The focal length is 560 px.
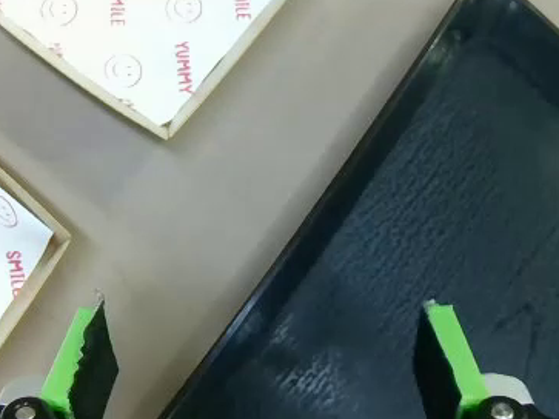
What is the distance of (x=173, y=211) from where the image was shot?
24.4 cm

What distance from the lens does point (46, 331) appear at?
0.230 metres

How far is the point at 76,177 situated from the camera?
0.778ft

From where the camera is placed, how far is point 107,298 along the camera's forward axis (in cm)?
23.6

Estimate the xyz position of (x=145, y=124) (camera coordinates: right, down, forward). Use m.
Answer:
(-0.059, -0.037, 0.239)

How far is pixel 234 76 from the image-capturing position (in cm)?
25.3

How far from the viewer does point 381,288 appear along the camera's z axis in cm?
25.5

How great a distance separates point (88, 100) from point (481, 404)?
0.209 meters

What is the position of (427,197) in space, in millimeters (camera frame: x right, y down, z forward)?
(71, -5, 263)

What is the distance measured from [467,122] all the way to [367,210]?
72 mm

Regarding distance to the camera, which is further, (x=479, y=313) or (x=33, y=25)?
(x=479, y=313)

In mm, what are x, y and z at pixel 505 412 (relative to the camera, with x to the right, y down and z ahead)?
(41, 38, 93)

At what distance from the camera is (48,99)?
0.237m

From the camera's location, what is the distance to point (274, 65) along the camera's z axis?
0.841 feet

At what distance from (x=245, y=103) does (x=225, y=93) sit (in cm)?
1.1

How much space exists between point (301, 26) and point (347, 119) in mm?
50

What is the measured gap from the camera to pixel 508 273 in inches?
10.57

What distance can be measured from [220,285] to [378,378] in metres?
0.085

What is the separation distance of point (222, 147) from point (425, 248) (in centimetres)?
10.7
